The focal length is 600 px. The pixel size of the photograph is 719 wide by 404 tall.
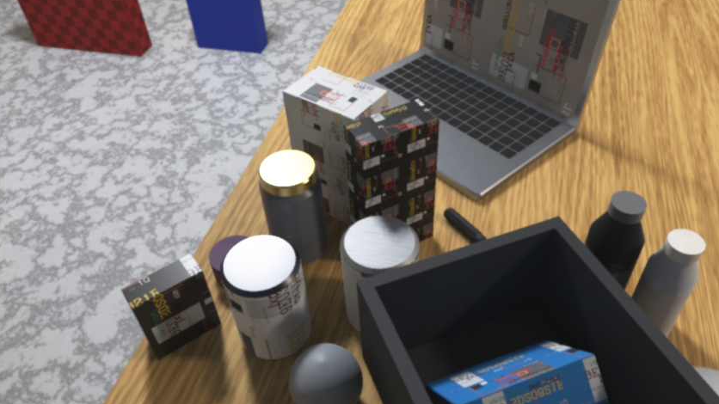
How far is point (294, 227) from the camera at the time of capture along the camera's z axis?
632 mm

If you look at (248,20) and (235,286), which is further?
(248,20)

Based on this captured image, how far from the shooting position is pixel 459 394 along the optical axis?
47.2cm

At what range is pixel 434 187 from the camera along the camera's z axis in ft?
2.133

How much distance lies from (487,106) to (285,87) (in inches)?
61.52

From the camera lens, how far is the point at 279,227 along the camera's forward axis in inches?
25.02

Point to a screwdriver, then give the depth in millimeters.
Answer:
(463, 225), 697 millimeters

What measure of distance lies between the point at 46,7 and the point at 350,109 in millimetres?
2401

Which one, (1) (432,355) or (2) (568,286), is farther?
(1) (432,355)

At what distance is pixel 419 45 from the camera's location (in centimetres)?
102.4

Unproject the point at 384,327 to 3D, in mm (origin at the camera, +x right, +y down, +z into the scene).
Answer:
(19, 100, 475)

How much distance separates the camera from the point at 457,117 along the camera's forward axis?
0.851 metres

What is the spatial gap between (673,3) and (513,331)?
80.4 centimetres

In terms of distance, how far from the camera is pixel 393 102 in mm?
885

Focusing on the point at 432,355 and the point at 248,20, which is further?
the point at 248,20

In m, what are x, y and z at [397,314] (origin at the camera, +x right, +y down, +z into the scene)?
(0.035, 0.102, 0.545)

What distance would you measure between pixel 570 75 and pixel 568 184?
0.152 metres

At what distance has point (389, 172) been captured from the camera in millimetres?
599

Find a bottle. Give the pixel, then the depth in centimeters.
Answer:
(669, 278), 53.2 centimeters

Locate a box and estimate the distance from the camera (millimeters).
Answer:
(394, 166), 598 millimeters
